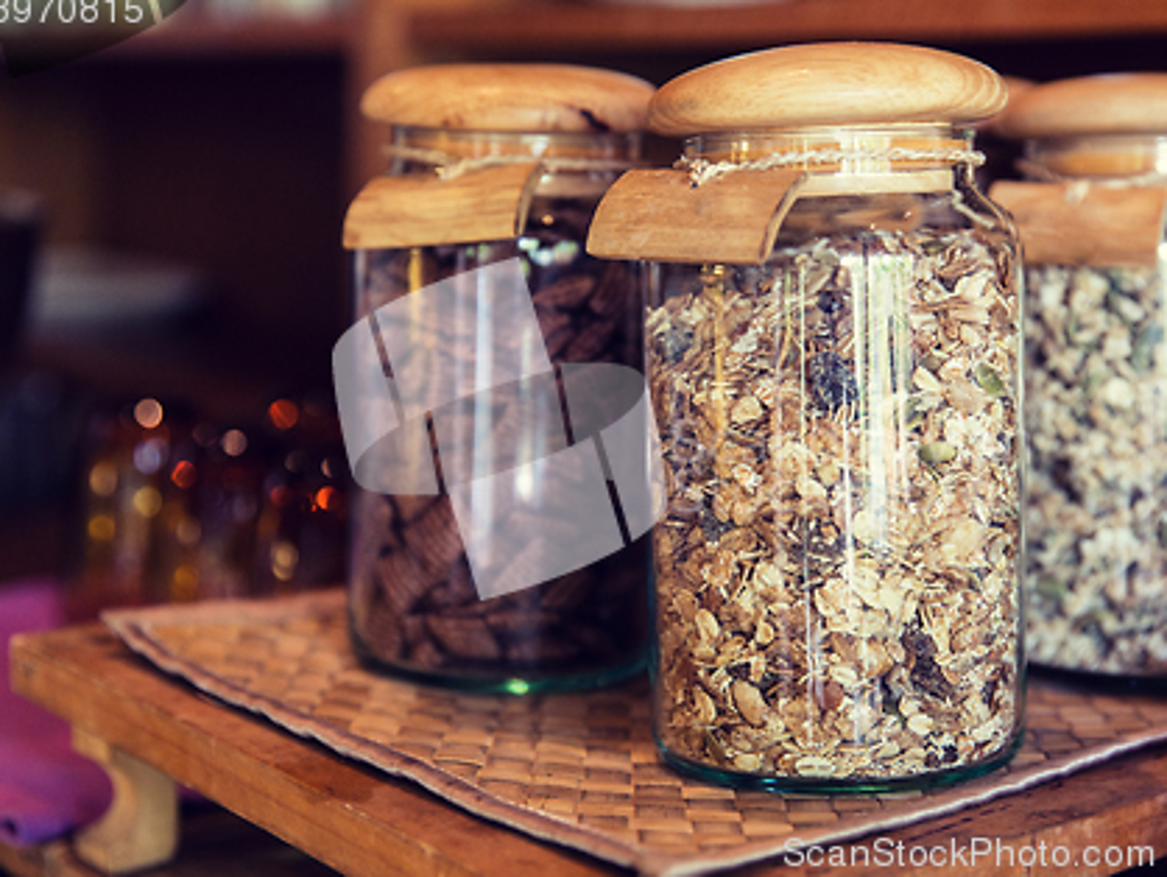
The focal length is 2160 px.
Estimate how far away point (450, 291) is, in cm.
73.1
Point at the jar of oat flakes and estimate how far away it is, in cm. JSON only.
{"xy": [833, 420], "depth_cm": 63.2}
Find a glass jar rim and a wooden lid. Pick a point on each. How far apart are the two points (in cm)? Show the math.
Glass jar rim: pixel (1143, 155), depth ≈ 73.8 cm
Wooden lid: pixel (827, 90), depth ≈ 62.1 cm
Offset across the image ≈ 11.6 cm
Depth offset = 73.8 - 62.1 = 11.7 cm
Straight-line distance = sqrt(offset across the image^2 + depth offset^2) = sqrt(11.6^2 + 11.7^2) = 16.5 cm
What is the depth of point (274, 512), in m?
0.991
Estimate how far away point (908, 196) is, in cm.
65.2
